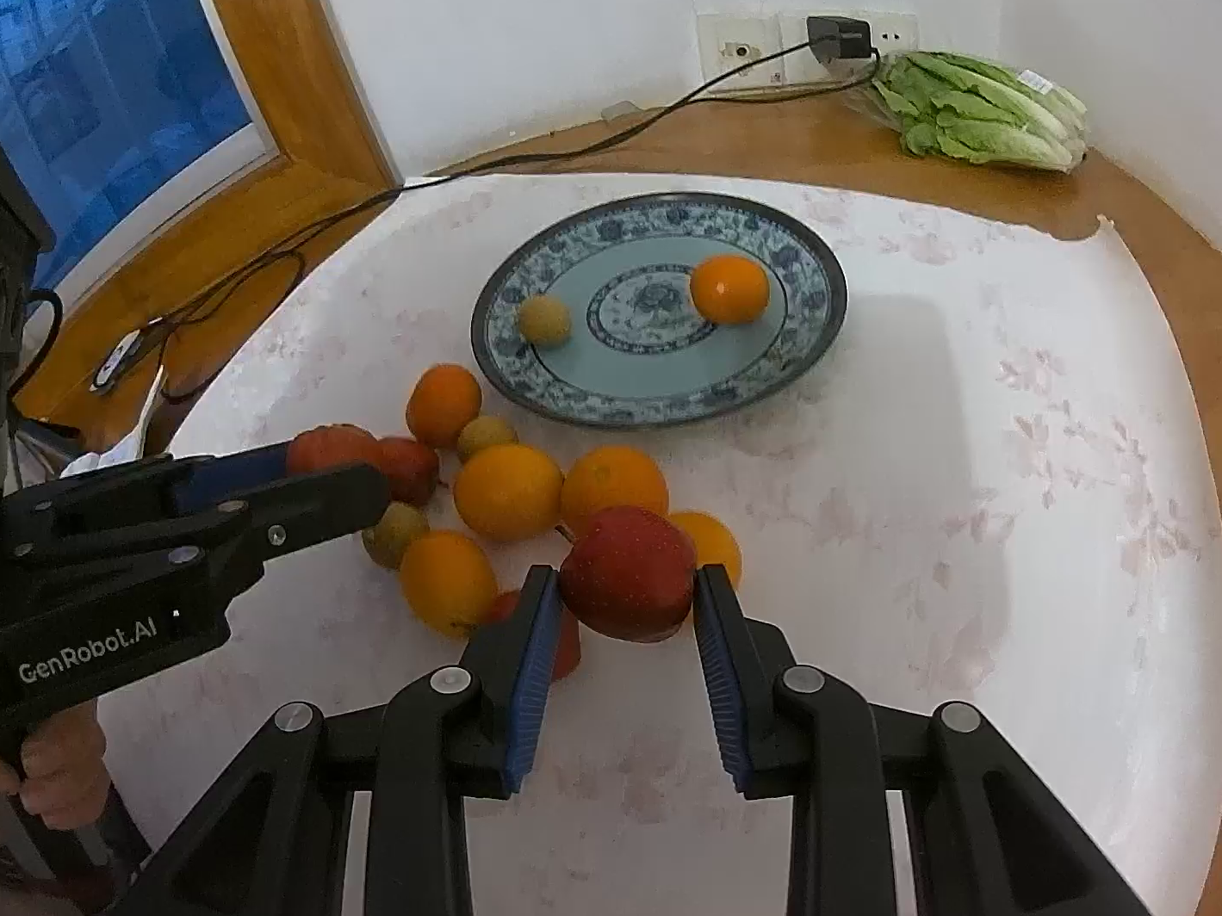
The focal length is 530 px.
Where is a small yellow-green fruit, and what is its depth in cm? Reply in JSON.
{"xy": [542, 319], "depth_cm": 23.0}
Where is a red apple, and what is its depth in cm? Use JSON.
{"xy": [333, 450], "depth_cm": 13.5}
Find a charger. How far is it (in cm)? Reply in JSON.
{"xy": [841, 37], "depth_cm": 35.2}
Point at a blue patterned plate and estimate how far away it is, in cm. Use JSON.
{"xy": [759, 361], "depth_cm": 21.3}
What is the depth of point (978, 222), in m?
0.267
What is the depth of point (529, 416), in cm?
22.4
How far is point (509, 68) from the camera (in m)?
0.404
